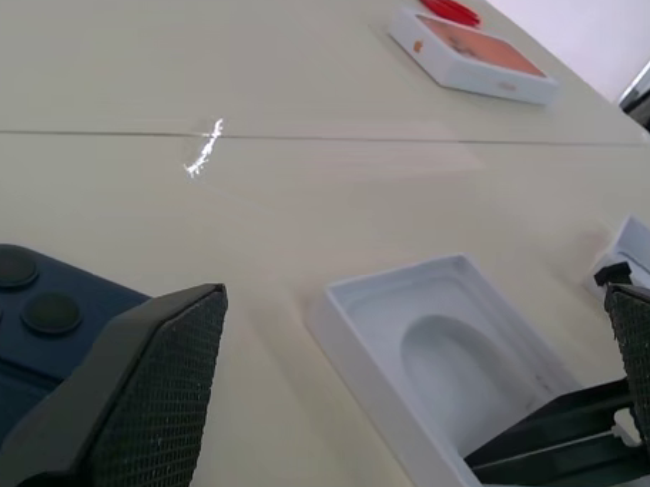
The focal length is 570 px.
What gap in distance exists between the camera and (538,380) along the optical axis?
25.0 cm

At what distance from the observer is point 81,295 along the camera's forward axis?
172mm

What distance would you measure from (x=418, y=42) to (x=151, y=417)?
0.476 m

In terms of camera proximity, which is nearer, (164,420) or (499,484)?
(164,420)

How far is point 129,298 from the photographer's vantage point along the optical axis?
180mm

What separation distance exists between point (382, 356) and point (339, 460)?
48 millimetres

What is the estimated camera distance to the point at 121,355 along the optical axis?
7.0cm

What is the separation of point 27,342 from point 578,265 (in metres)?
0.322

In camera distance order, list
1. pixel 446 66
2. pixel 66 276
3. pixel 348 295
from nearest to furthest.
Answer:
pixel 66 276 → pixel 348 295 → pixel 446 66

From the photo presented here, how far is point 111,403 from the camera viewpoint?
63 millimetres

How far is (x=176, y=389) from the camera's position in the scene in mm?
79

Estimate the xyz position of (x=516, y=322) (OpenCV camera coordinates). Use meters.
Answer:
(0.091, 0.038, 0.260)

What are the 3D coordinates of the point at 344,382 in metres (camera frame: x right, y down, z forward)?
(0.007, 0.052, 0.209)

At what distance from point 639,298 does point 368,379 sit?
0.127 meters

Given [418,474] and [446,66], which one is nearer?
[418,474]

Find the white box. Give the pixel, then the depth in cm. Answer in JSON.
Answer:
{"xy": [452, 365], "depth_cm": 23.8}

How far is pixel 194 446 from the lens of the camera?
8.7 cm

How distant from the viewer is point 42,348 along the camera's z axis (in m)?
0.153
